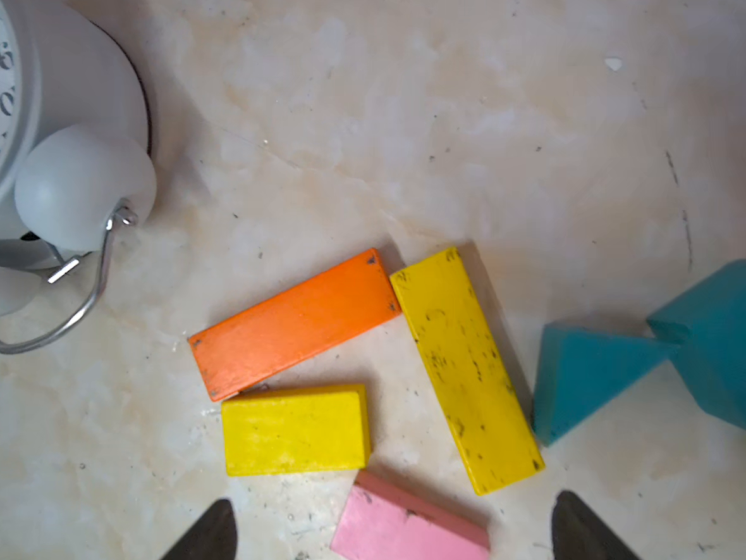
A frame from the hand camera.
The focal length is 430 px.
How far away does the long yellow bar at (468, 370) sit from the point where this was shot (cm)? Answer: It's about 17.0 cm away.
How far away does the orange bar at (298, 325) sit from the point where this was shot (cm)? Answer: It's about 18.0 cm away.
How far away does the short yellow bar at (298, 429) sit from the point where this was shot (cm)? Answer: It's about 17.7 cm away.
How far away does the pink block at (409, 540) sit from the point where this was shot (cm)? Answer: It's about 17.2 cm away.
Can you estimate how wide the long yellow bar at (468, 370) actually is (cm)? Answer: 2.9 cm or so.
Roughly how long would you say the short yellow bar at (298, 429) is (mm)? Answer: Somewhere around 63 mm.
